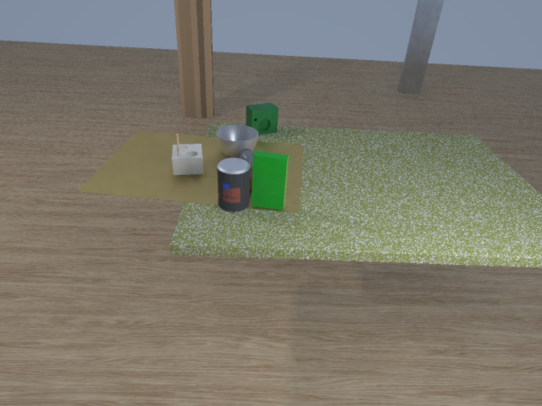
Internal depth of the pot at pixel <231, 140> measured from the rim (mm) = 51
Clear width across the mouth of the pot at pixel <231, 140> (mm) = 119
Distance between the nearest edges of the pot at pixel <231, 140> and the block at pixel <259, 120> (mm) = 64
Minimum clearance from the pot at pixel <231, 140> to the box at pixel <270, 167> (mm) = 226
